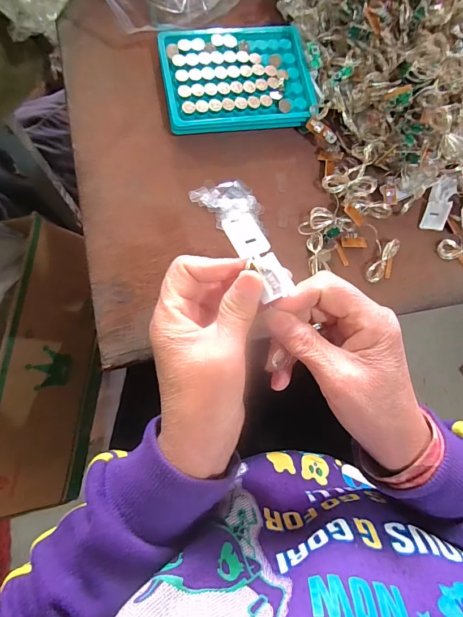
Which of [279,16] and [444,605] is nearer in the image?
[444,605]

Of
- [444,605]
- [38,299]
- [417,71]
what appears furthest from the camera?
[38,299]

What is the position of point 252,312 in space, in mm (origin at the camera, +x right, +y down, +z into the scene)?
(12, 2, 203)

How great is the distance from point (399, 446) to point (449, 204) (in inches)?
9.52

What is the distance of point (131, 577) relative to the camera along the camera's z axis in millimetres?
197

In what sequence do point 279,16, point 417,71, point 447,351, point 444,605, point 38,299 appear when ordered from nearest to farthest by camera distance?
point 444,605, point 417,71, point 279,16, point 38,299, point 447,351

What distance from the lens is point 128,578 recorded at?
197 millimetres

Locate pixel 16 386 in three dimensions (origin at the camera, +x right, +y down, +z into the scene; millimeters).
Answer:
(-297, 108, 496)

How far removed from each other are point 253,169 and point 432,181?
0.545ft

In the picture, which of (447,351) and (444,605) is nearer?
(444,605)

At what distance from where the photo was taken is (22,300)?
1.660 ft

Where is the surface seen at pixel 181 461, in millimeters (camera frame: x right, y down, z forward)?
(-27, 84, 199)

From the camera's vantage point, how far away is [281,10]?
360mm

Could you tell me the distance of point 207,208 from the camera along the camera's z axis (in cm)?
31.4

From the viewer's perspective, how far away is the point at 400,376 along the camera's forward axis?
0.199 m

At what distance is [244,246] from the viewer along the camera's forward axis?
210 millimetres

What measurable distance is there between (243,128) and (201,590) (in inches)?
13.57

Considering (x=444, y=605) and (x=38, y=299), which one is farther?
(x=38, y=299)

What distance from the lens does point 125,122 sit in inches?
12.65

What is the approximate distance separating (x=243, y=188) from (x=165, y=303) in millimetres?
161

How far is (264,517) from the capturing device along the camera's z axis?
0.257 metres

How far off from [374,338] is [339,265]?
0.136m

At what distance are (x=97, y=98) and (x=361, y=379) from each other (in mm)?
324
